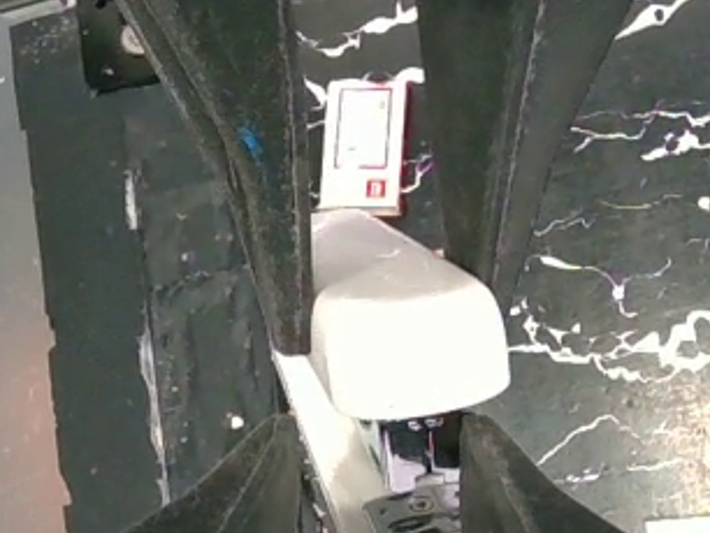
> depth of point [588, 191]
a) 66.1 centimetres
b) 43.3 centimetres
b
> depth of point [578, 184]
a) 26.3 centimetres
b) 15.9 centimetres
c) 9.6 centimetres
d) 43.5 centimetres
d
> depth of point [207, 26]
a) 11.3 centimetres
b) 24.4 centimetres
a
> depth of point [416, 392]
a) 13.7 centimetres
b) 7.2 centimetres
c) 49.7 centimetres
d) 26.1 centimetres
a
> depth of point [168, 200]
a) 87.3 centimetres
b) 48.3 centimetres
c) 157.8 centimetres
b
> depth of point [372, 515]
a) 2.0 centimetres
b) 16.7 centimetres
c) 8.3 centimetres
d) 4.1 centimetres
b
